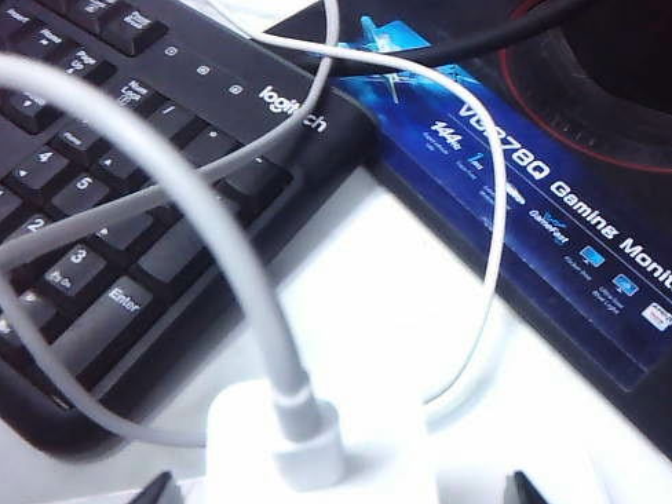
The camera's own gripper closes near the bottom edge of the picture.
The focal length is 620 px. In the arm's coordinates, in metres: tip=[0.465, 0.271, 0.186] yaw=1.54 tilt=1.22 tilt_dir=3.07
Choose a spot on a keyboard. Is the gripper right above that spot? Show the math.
Keyboard: pixel (124, 299)
Spot straight below the gripper: (344, 482)
Error right in the image: about -0.066 m
Error up in the image: about 0.066 m
Image right, in the arm's axes = (cos(yaw), sin(yaw)) = (cos(1.54), sin(1.54)) = (0.031, 1.000)
Image up, in the arm's axes = (-sin(yaw), cos(yaw)) = (-1.000, 0.031)
Move = error right * image right + error up * image up = -0.066 * (0.031, 1.000) + 0.066 * (-1.000, 0.031) = (-0.068, -0.064) m
Target = tip + move = (0.465, 0.271) + (-0.068, -0.064) = (0.397, 0.207) m
Distance to move = sqrt((-0.068)^2 + (-0.064)^2) = 0.093 m
Lined up (within 0.02 m)? 0.093 >= 0.02, so no
